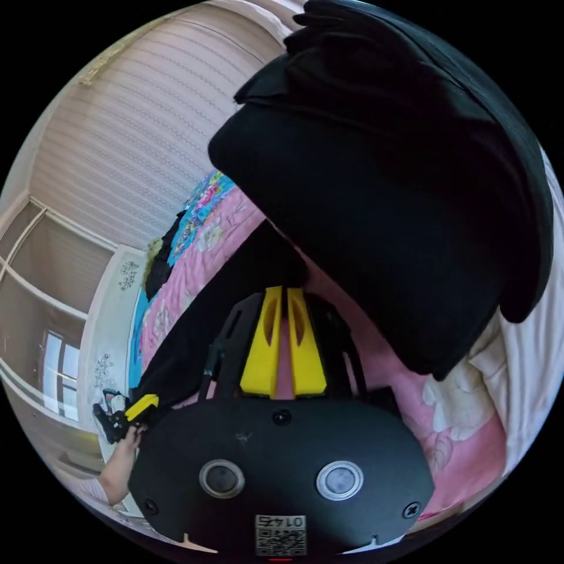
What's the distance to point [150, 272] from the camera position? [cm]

111.9 centimetres

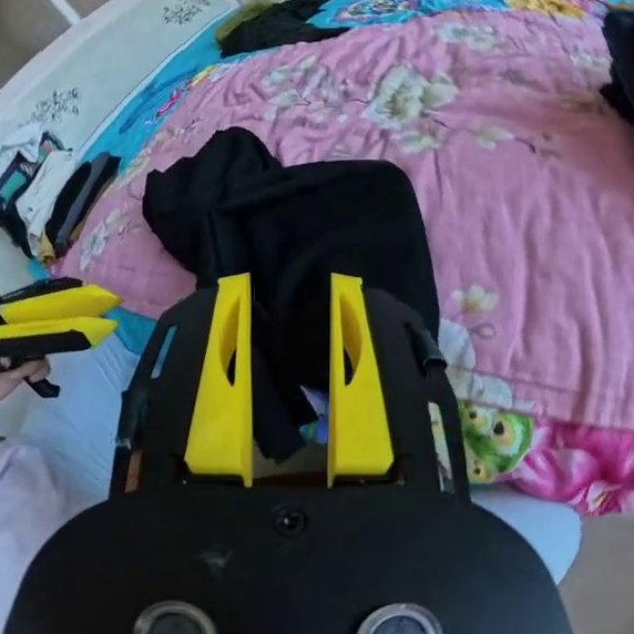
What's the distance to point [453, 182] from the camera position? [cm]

37.3 centimetres

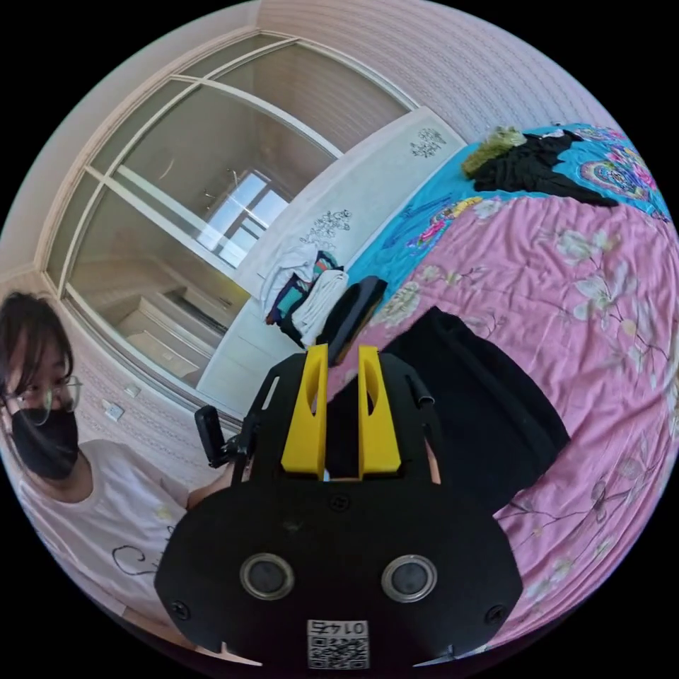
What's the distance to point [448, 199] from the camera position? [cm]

78.5 centimetres

